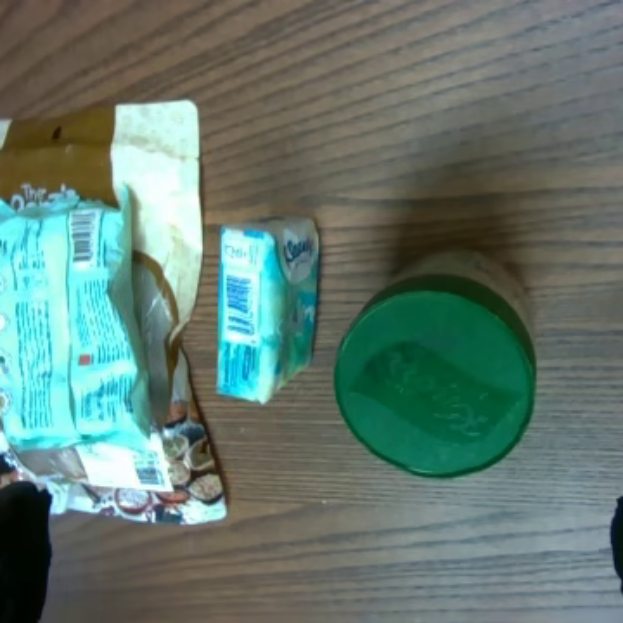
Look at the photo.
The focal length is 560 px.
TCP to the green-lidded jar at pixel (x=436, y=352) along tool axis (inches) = 3.3
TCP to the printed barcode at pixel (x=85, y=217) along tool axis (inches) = 7.3
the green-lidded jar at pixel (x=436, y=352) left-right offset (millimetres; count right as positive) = 29
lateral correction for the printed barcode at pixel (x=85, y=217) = left
